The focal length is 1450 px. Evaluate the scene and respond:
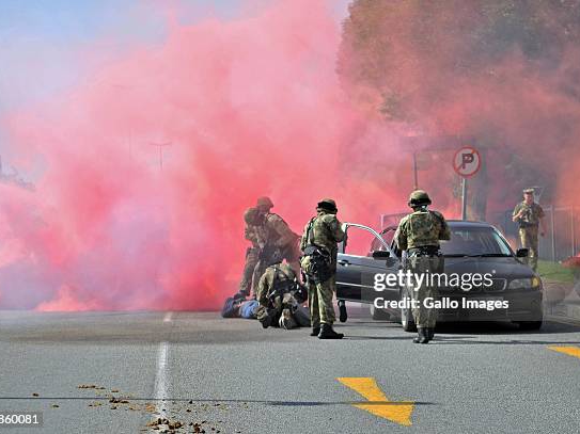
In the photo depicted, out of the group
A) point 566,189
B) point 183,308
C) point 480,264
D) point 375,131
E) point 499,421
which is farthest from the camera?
point 566,189

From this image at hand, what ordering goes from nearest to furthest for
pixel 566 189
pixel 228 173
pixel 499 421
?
pixel 499 421 → pixel 228 173 → pixel 566 189

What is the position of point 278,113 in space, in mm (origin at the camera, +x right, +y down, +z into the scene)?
(-267, -2351, 32972)

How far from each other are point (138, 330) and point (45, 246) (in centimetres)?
948

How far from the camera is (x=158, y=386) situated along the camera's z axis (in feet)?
37.8

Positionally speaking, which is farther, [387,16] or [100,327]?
[387,16]

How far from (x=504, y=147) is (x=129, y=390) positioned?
32.4 metres

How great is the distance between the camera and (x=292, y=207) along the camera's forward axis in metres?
32.7

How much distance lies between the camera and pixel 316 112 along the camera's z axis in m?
34.2

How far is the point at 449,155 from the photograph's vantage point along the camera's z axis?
45.2 meters

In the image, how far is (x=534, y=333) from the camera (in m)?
17.0

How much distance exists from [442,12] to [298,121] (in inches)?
307

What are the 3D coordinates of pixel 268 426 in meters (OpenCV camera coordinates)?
(-0.14, 1.35, 9.40)

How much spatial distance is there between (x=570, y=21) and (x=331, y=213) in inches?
996

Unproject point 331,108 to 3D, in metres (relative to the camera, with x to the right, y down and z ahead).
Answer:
(1.00, -2.62, 34.93)

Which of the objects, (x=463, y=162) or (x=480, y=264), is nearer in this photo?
(x=480, y=264)

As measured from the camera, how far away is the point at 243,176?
30931 mm

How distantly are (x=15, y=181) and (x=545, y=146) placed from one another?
18932 mm

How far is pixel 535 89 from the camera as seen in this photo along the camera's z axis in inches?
1569

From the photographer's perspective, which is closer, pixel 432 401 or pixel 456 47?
pixel 432 401

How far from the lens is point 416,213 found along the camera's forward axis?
16.0m

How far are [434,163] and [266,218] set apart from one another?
25979mm

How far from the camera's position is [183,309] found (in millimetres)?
23938
